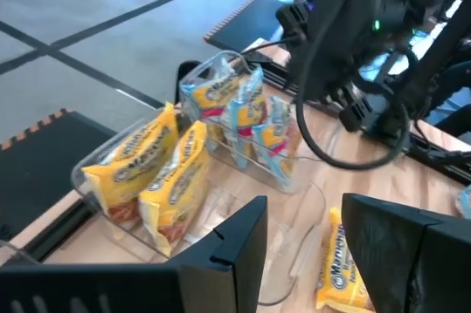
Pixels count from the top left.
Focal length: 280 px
To set a block down between the light-blue Maruchan packet at 245,113 and the yellow packet at 342,294 in the image, which side of the light-blue Maruchan packet at 245,113 should it go on, left or right?
=> Right.
Scanning the photo from left to right, which object comes up first: the light-blue Maruchan packet at 245,113 or the yellow packet at 342,294?
=> The light-blue Maruchan packet.
